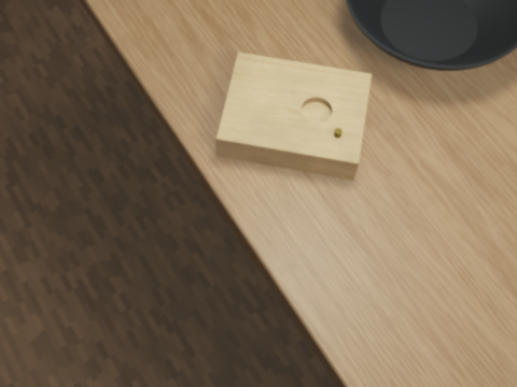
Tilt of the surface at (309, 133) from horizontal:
0°
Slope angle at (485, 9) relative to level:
40°
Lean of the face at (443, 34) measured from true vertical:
90°
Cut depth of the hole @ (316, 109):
0.9 centimetres
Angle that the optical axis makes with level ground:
62°
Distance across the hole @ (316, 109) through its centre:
3.4 centimetres
